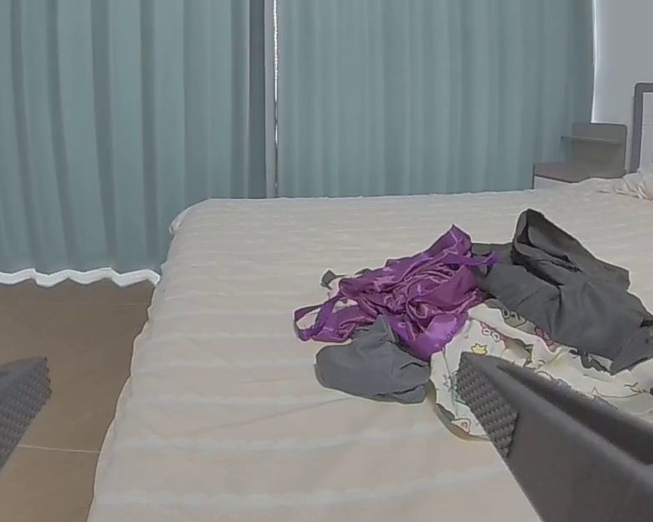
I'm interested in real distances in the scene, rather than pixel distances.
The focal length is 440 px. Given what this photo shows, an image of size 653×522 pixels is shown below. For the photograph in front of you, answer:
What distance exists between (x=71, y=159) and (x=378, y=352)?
161.0cm

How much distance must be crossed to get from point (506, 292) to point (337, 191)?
53.14 inches

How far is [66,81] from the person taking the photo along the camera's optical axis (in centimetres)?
146.6

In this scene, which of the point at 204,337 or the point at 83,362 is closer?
the point at 204,337

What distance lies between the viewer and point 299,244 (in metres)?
1.08

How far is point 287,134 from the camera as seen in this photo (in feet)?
5.72

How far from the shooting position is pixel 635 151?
72.34 inches

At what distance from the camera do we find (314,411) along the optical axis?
515 mm

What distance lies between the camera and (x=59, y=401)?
1061mm

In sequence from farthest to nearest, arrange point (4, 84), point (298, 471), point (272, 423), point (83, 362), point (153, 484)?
point (4, 84)
point (83, 362)
point (272, 423)
point (298, 471)
point (153, 484)

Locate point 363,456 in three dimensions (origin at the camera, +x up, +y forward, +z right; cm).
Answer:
(-20.0, 44.7, 4.0)

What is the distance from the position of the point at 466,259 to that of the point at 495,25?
1673 mm

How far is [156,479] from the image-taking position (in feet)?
1.30

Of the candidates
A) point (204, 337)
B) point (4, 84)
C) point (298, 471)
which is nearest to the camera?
point (298, 471)

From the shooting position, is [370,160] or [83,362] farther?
[370,160]

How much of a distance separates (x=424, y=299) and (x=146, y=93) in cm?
147.2

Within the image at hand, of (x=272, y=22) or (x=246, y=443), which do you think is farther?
(x=272, y=22)

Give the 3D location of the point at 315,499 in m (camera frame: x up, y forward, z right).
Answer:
(-0.219, 0.392, -0.005)

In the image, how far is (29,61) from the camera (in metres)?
1.39

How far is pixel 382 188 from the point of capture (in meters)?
1.93

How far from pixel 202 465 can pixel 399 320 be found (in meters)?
0.31

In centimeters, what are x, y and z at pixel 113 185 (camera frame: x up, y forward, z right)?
(29.3, 167.8, -89.1)

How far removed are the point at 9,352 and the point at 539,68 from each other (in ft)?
8.34
